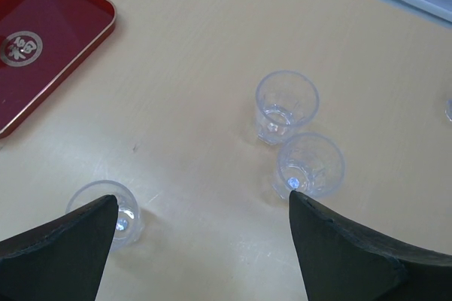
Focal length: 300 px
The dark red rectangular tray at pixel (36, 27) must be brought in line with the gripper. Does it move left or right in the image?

right

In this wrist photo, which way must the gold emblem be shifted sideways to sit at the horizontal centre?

right

